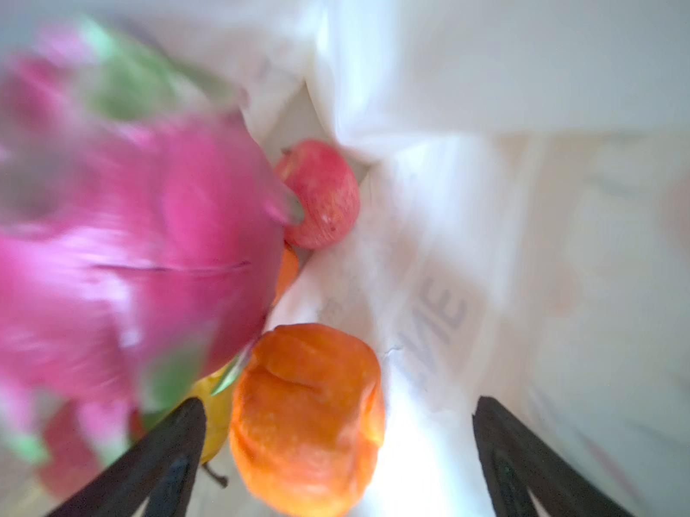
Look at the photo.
The spot at pixel (109, 292) is how far from the camera? Round it. Spell it out.
Seven centimetres
The yellow fruit at (214, 418) is how far from the camera? Round it. Spell it out.
Fourteen centimetres
The spot at pixel (177, 438) is how far from the camera? Round it. Spell it out.
Eight centimetres
The spot at pixel (286, 432) is how far from the camera? Round it. Spell it out.
Eleven centimetres
